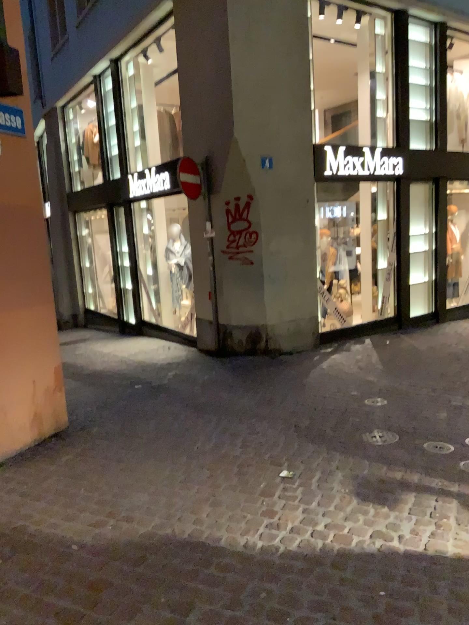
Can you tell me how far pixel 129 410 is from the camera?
4.67m

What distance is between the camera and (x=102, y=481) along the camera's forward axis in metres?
3.25

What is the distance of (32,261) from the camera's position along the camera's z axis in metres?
3.96

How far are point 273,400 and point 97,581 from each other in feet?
9.29

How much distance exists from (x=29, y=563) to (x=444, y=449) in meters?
2.73

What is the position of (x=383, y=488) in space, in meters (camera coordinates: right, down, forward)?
(0.89, 1.08, 3.07)

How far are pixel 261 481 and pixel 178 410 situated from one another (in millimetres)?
1587

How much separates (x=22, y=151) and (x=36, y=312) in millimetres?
1202

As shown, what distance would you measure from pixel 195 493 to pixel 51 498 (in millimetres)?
838

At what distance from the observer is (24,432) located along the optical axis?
386 cm

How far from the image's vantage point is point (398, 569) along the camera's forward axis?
7.55 feet

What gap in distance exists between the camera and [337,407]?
15.2 ft

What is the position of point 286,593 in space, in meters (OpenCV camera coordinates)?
(0.22, 1.20, 2.17)

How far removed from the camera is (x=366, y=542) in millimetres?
2516

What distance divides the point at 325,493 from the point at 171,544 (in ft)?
3.20

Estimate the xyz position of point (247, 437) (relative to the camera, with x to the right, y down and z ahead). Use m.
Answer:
(0.10, 1.01, 4.01)

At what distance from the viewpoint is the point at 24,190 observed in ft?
12.7

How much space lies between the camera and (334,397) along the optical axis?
493 cm
